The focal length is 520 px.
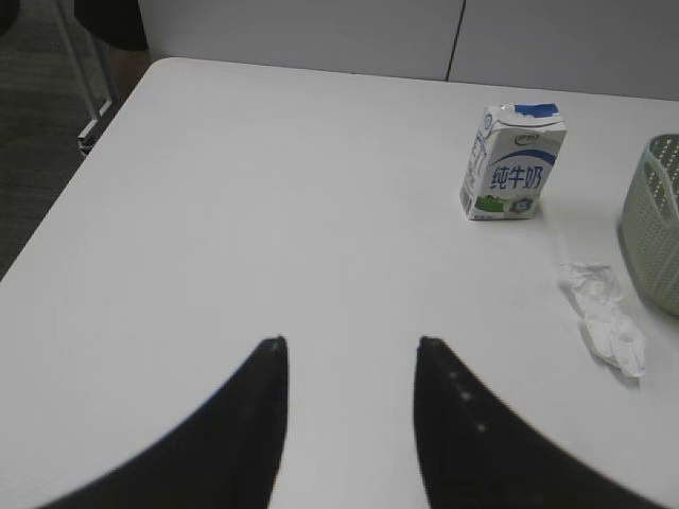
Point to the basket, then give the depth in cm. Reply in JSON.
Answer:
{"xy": [655, 233], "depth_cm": 42.5}

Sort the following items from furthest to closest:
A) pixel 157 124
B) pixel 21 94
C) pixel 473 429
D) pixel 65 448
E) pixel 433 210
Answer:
pixel 21 94 > pixel 157 124 > pixel 433 210 > pixel 65 448 > pixel 473 429

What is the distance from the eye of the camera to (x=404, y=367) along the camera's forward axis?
1.317 ft

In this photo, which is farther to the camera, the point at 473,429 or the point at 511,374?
the point at 511,374

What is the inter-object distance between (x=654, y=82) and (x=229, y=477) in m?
0.791

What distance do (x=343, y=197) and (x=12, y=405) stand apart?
326 millimetres

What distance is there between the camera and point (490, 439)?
7.7 centimetres

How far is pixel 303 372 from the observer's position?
15.48 inches

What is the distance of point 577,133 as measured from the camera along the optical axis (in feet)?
2.087

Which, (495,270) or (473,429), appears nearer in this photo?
(473,429)

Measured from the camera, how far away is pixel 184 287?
442 millimetres

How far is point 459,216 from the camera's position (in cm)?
52.3

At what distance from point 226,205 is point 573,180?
0.372m

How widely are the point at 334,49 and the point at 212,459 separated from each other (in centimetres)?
68.0

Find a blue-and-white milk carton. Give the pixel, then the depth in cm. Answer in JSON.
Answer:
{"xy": [511, 161], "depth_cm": 46.8}

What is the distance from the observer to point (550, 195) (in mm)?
552

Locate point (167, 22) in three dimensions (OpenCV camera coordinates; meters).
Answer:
(-0.228, -0.281, 0.681)

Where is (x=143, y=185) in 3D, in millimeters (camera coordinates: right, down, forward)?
(-202, -55, 530)

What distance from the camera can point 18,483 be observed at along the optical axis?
1.081 feet
